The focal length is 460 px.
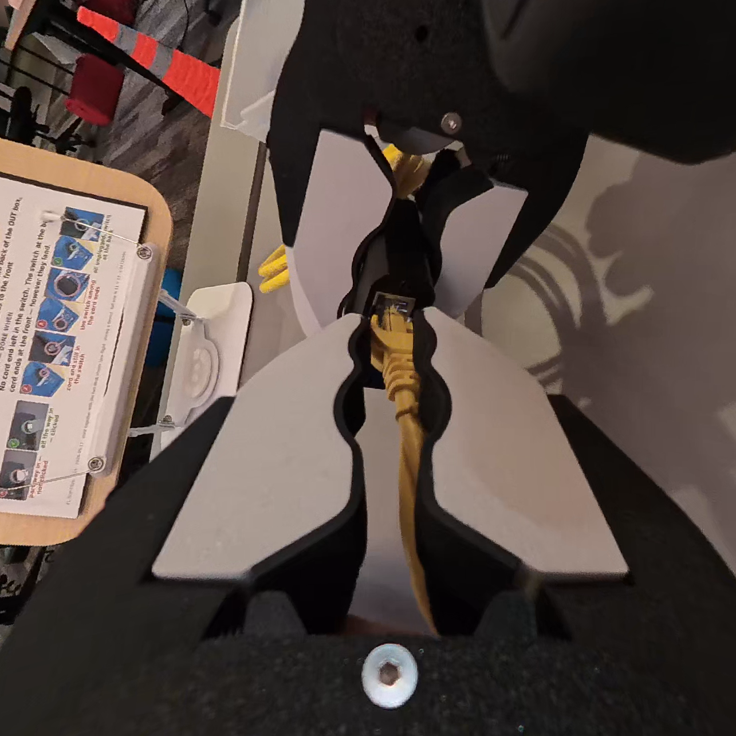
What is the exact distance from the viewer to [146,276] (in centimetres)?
43.0

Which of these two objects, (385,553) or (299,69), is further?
(385,553)

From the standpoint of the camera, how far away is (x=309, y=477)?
0.078 metres

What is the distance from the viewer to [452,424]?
87mm

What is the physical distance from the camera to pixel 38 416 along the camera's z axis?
1.374 feet

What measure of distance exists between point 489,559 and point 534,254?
0.273 m

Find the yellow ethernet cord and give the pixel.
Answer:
(401, 376)

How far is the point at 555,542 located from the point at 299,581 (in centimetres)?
3.8

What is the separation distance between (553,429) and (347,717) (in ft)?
0.188

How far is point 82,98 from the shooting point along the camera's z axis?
3722 millimetres

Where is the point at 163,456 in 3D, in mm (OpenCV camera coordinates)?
(-35, 15, 83)

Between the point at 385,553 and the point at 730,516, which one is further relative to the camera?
the point at 385,553

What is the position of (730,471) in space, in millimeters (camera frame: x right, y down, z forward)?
(173, 49, 210)

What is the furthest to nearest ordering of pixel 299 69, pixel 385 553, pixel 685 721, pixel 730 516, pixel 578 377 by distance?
pixel 385 553, pixel 578 377, pixel 730 516, pixel 299 69, pixel 685 721

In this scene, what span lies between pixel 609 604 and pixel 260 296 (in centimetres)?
51.1

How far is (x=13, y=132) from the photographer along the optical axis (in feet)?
12.368

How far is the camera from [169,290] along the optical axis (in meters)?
2.116

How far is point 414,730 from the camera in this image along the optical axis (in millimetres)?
46
